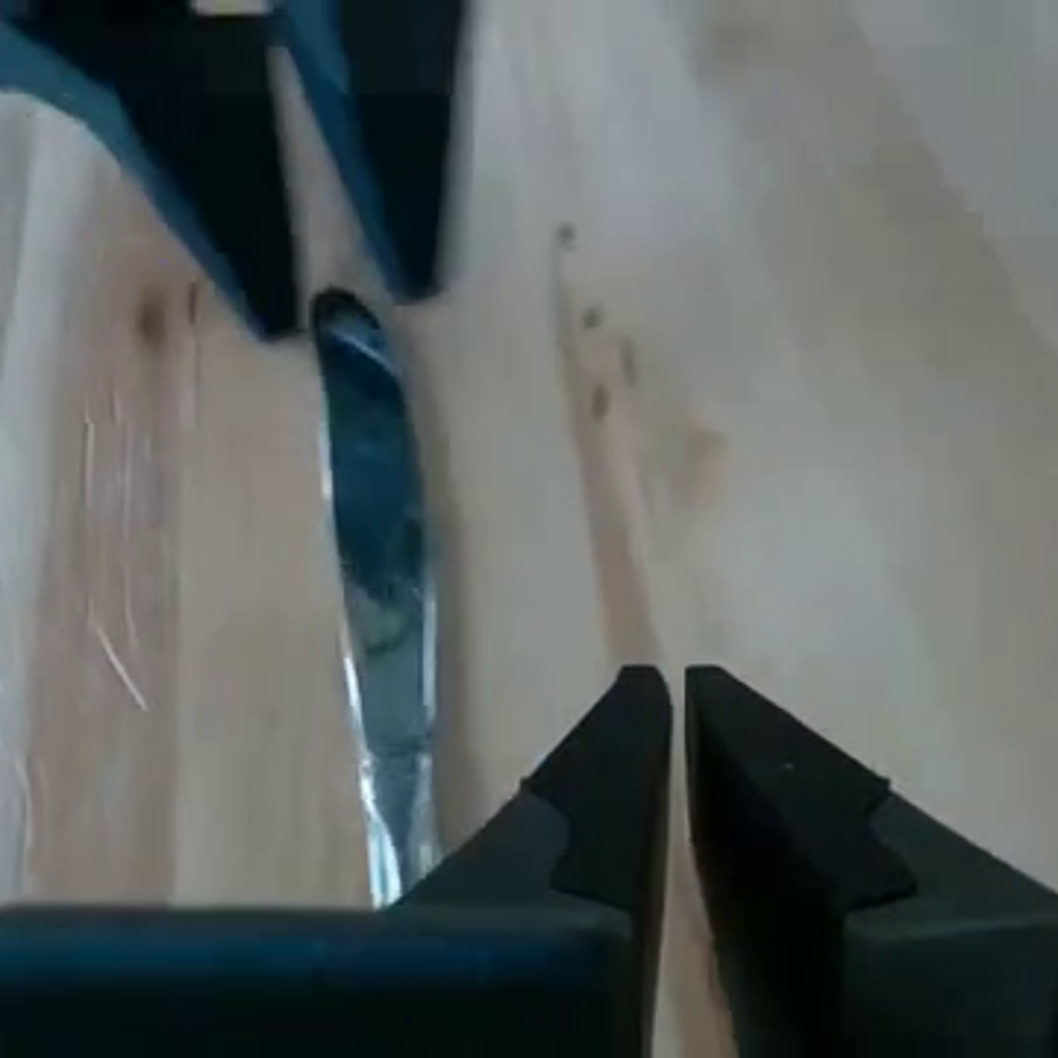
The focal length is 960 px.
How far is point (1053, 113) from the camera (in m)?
0.212
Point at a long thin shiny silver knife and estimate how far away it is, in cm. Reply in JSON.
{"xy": [371, 471], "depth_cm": 18.5}
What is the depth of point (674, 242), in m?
0.206
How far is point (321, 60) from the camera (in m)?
0.154
